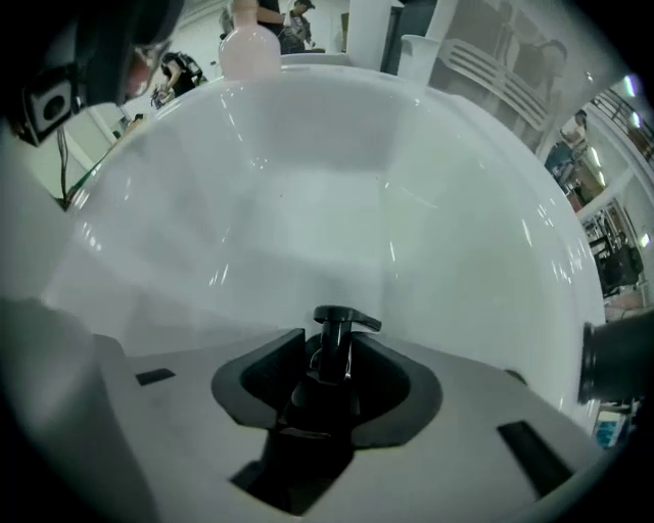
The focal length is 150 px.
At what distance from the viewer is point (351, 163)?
0.18 m

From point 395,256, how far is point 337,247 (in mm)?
60

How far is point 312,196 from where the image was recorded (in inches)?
6.92

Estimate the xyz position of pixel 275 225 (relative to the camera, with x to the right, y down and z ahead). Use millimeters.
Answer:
(-58, -34, 164)

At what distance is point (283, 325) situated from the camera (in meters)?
0.14

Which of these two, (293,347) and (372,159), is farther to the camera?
(372,159)

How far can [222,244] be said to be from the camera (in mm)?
154

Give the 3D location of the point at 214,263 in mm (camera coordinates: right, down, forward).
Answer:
(-127, 8, 149)

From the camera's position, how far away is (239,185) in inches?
6.64

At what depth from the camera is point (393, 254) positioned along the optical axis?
0.15 m

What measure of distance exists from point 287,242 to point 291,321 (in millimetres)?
79

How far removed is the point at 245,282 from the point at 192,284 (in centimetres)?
6.9

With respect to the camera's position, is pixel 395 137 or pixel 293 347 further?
pixel 395 137

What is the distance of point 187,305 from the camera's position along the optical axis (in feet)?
0.44

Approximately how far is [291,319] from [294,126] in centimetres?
22.2

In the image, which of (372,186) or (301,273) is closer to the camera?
(301,273)

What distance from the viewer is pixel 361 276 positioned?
0.15 metres

